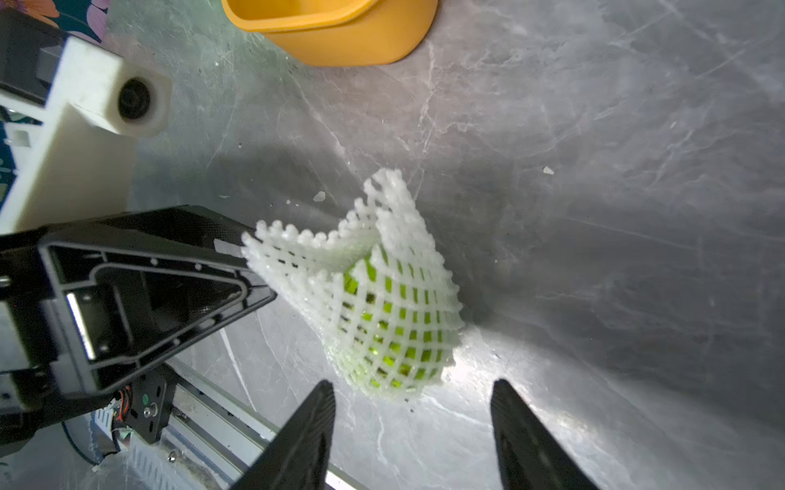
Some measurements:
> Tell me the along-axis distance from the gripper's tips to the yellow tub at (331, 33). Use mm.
Roughly 151 millimeters ahead of the tips.
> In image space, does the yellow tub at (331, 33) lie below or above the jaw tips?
The yellow tub at (331, 33) appears above the jaw tips in the photo.
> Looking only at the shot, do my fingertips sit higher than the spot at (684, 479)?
Yes.
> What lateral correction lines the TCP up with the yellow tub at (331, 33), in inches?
1.9 inches to the left.
